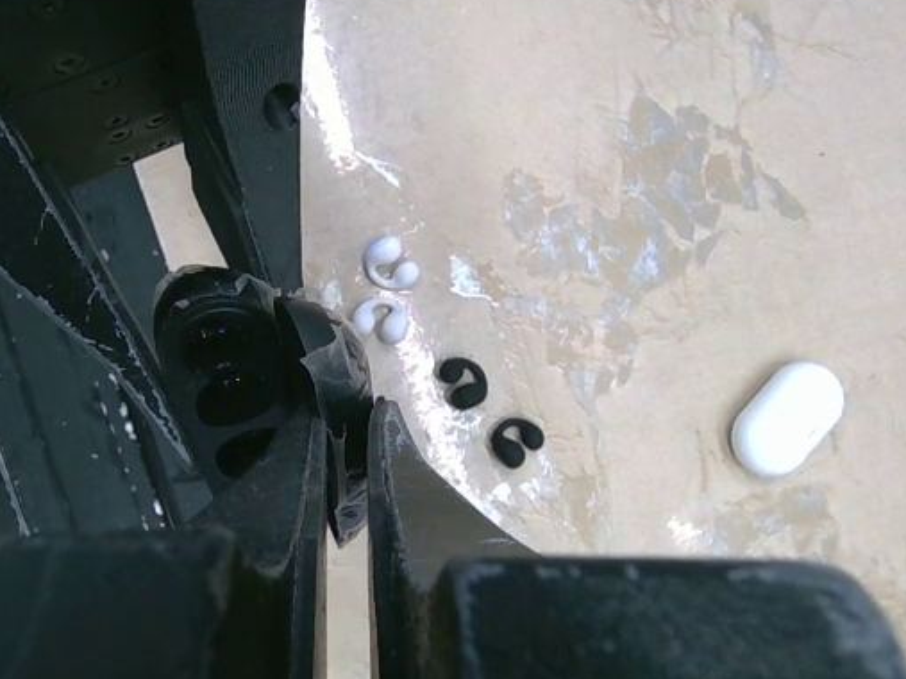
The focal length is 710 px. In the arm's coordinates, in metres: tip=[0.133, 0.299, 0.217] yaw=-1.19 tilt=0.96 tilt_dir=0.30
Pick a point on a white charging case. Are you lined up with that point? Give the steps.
White charging case: at (785, 420)
Where the gripper would land if lowered straight down: (305, 396)
Gap right in the picture: about 0.245 m
Gap up in the picture: about -0.014 m
Picture right, in the arm's axes = (cos(yaw), sin(yaw)) = (cos(-1.19), sin(-1.19)) = (0.372, -0.928)
Picture up, in the arm's axes = (-sin(yaw), cos(yaw)) = (0.928, 0.372)
Move = gap right * picture right + gap up * picture up = 0.245 * (0.372, -0.928) + (-0.014) * (0.928, 0.372) = (0.078, -0.233) m
Target = tip + move = (0.133, 0.299) + (0.078, -0.233) = (0.211, 0.066) m
Length of the move = sqrt(0.078^2 + (-0.233)^2) = 0.246 m
Lined up (within 0.02 m)? 0.246 >= 0.02, so no
